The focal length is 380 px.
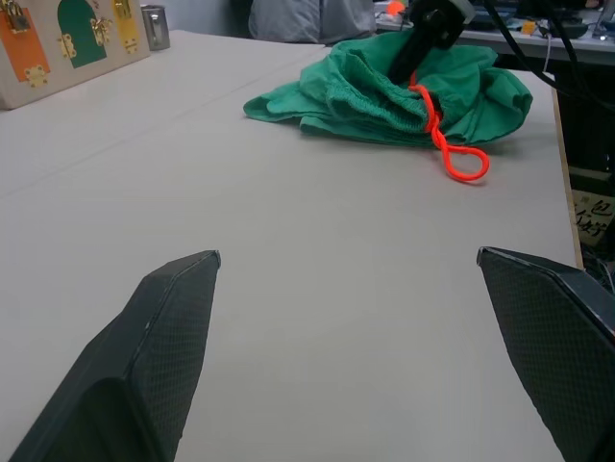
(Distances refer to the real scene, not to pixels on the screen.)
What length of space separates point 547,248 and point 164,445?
0.25m

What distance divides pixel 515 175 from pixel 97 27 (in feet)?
1.78

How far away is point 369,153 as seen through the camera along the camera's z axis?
0.35 m

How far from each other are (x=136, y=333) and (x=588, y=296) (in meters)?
0.08

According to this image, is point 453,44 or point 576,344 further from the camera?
point 453,44

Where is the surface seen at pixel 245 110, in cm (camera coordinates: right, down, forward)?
(-6.9, -13.6, 43.2)

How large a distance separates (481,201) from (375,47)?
0.21m

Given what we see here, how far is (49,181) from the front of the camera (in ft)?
1.02

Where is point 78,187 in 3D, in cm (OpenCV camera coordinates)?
(-18.4, -3.4, 30.3)

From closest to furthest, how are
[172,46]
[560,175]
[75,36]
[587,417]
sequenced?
[587,417], [560,175], [75,36], [172,46]

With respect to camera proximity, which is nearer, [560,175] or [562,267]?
[562,267]

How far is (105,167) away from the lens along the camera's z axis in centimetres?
33.1

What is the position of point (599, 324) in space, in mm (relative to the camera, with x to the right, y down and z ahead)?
(48, 15, 60)

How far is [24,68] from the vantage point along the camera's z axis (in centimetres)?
45.2

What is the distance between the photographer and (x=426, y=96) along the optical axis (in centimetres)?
35.3

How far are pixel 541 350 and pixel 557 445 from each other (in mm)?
17

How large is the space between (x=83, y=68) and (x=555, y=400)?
622 millimetres

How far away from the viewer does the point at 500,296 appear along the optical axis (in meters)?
0.09

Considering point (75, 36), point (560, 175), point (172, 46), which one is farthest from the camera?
point (172, 46)

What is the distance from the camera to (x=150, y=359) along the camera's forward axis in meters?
0.06

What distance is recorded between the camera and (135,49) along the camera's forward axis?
1.964 ft

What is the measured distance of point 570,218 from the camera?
271mm
